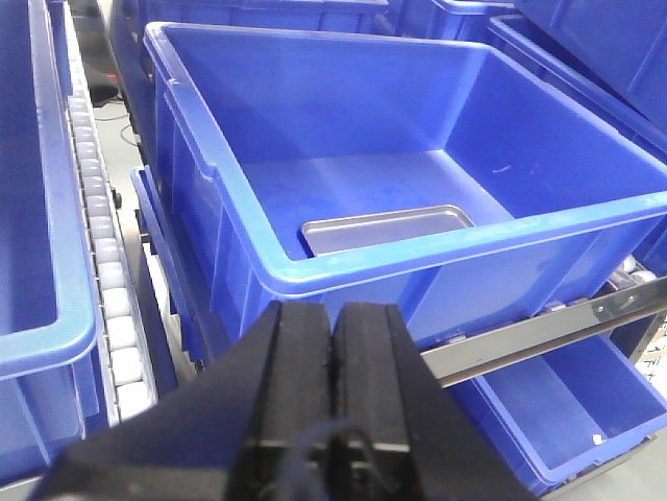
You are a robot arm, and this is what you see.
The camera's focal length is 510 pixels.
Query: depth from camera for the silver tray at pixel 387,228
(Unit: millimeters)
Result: about 608 millimeters
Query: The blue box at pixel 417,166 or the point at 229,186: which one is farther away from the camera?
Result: the blue box at pixel 417,166
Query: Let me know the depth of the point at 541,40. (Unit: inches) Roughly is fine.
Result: about 32 inches
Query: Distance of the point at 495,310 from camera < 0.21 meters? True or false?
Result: false
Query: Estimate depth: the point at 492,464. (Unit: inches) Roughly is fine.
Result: about 3 inches
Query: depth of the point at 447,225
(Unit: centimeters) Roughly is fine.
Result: about 64 centimeters
